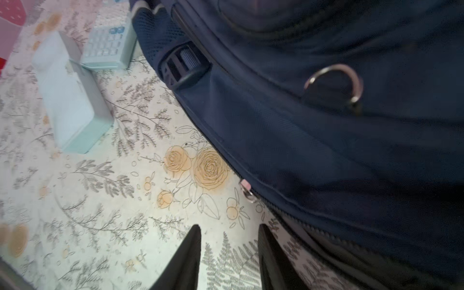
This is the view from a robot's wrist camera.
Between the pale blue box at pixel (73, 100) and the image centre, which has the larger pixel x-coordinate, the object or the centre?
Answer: the centre
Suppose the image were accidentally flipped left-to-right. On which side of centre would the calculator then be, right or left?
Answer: right
